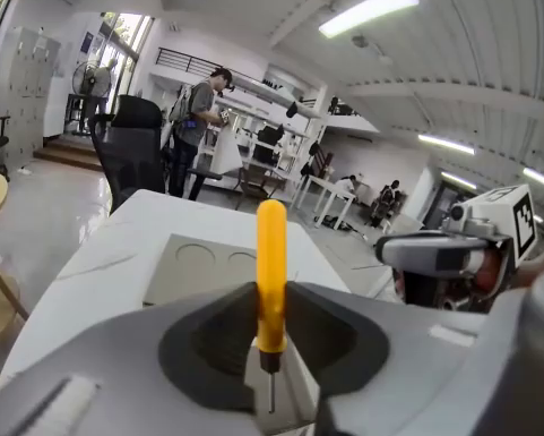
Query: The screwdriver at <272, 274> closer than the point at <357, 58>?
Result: yes
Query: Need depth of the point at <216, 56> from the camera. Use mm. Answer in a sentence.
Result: The point at <216, 56> appears at a camera distance of 4902 mm.
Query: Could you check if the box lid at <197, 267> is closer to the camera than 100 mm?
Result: no
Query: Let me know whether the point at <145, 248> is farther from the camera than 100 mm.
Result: yes
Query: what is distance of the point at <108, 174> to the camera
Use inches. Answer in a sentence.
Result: Measured from the camera, the point at <108, 174> is 23.4 in away.
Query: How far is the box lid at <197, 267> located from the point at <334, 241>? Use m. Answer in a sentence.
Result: distance from the box lid at <197, 267> to the point at <334, 241> is roughly 2.785 m
